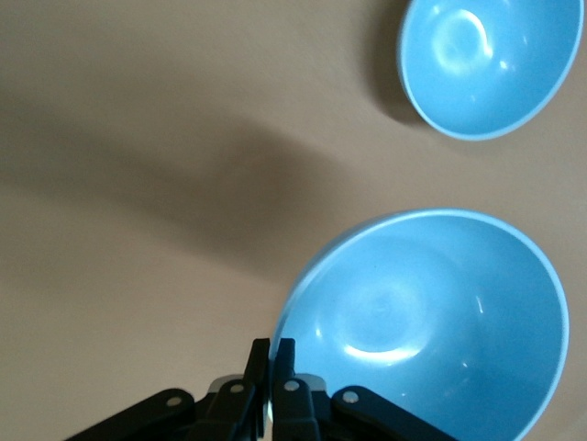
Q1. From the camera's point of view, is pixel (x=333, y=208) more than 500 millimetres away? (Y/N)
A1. N

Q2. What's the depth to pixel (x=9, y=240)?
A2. 335 millimetres

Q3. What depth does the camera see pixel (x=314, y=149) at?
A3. 329 millimetres

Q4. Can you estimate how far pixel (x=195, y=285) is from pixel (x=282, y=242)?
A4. 104 millimetres

